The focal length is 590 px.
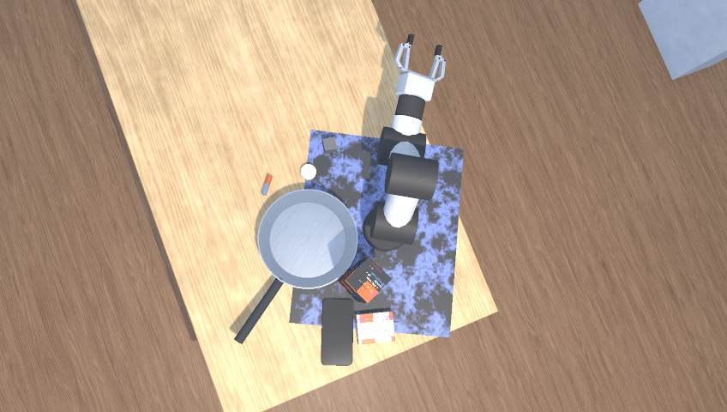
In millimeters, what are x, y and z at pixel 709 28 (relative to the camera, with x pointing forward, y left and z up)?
(2301, -1347, 689)

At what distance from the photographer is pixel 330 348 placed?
4.661 ft

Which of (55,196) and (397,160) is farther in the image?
(55,196)

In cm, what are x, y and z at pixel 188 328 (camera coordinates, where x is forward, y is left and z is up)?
(220.5, 65.4, -45.6)

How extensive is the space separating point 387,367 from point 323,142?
1.137 meters

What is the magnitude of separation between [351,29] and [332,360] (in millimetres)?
844

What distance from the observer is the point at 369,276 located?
124.9 cm

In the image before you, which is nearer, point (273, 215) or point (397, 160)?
point (397, 160)

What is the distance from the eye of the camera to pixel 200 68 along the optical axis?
58.53 inches

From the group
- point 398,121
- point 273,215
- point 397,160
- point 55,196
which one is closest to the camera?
point 397,160

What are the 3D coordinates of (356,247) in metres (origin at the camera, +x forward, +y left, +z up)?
(1.425, 0.018, -0.100)

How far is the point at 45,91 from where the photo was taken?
226.4 cm

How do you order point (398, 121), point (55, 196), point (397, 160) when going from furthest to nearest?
point (55, 196) → point (398, 121) → point (397, 160)

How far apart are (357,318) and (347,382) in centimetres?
91.9

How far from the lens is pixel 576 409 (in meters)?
2.335

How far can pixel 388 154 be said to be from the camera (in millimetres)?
1294

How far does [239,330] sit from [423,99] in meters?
0.669

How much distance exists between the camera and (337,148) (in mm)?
1499

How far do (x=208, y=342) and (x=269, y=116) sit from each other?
570 mm

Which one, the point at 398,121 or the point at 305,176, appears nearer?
the point at 398,121

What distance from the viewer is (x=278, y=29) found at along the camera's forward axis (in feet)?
5.003

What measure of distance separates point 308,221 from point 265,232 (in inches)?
4.28

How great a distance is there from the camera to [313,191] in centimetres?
143.5
